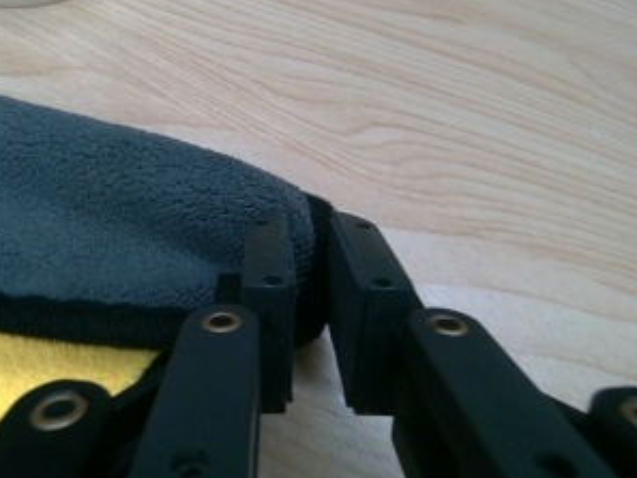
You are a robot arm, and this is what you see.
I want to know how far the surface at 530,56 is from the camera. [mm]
186 millimetres.
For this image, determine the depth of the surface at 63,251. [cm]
9.5 centimetres.
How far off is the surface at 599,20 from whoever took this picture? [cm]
20.6 centimetres.
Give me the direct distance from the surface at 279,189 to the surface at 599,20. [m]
0.181 metres.
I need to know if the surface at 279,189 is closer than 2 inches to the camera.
No.
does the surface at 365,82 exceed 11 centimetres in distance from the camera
Yes.
